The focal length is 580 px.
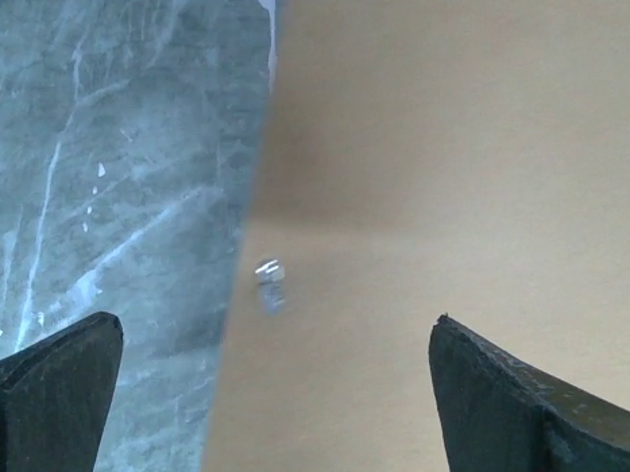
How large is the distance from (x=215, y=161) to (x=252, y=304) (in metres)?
0.12

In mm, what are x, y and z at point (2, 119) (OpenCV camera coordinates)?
(-149, -55, 272)

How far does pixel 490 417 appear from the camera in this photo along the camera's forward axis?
10.2cm

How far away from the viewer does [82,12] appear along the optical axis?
284mm

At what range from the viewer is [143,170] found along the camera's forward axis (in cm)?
31.0

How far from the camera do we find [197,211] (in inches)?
12.92

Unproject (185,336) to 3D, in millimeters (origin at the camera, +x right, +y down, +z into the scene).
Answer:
(-76, 59, 335)

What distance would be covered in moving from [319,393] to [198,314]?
10.8 centimetres

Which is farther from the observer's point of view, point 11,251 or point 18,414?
point 11,251

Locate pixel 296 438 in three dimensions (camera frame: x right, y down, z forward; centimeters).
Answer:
(-0.9, 9.3, 26.4)

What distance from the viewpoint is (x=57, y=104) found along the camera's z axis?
284 millimetres

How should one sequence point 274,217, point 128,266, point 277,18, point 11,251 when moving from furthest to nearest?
point 277,18
point 128,266
point 11,251
point 274,217

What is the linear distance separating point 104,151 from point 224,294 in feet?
0.35

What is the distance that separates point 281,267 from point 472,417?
0.454 feet

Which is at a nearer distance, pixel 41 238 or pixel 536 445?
pixel 536 445

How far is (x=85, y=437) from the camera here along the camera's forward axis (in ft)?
0.40

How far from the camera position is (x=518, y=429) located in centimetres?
8.9

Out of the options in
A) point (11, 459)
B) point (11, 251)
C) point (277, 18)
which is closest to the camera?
point (11, 459)

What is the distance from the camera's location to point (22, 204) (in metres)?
0.28

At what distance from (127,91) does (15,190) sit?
75mm

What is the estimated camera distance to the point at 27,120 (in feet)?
0.91

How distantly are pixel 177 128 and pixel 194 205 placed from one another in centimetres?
4.3

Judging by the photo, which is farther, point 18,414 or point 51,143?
point 51,143
